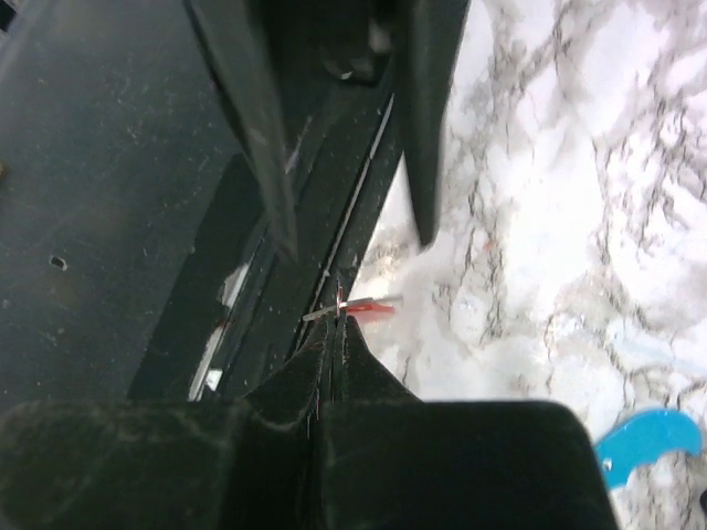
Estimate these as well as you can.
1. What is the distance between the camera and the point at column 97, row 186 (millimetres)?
435 millimetres
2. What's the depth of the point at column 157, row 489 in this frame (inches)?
1.2 inches
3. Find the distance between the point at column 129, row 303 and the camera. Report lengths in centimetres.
38.9 centimetres
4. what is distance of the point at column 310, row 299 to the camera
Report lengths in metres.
0.356 metres
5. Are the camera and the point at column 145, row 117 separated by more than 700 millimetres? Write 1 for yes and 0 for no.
0
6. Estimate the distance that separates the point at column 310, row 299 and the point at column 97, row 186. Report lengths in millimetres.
262 millimetres
